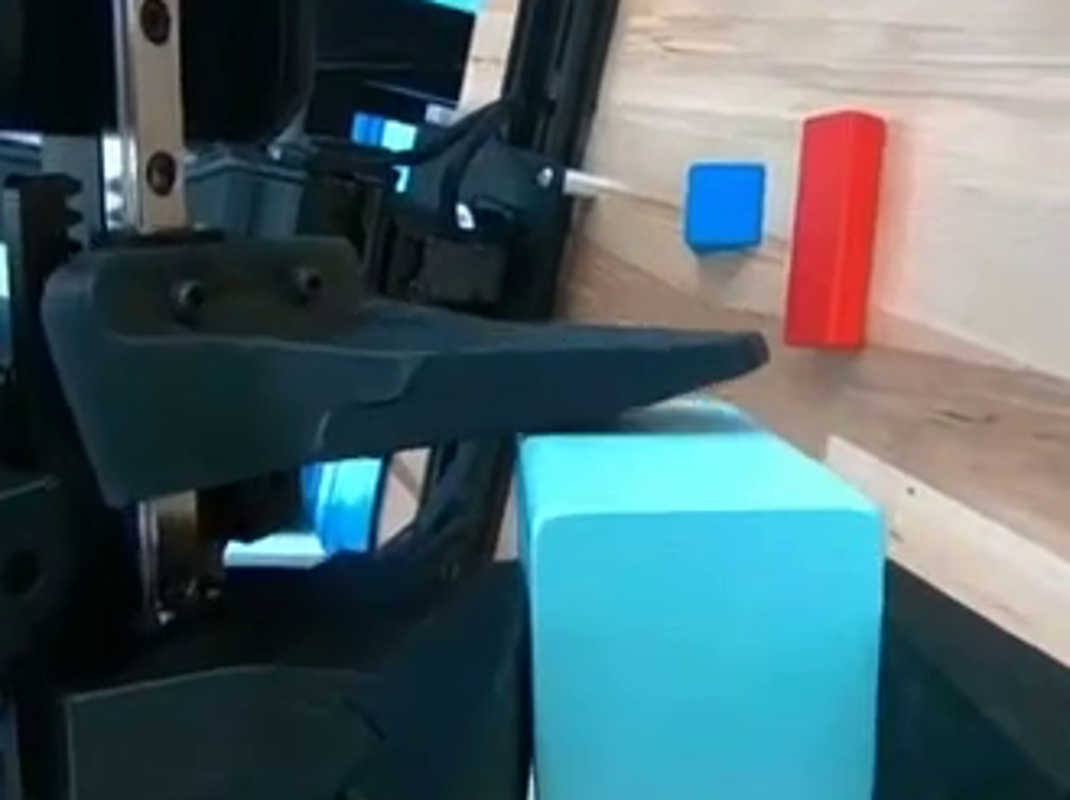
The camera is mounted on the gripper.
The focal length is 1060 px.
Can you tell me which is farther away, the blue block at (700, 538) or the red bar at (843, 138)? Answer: The red bar.
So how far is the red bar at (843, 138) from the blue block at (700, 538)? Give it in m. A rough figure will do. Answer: About 0.28m.
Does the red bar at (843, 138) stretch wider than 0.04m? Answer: No.
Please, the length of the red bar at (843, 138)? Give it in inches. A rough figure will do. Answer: About 3in.
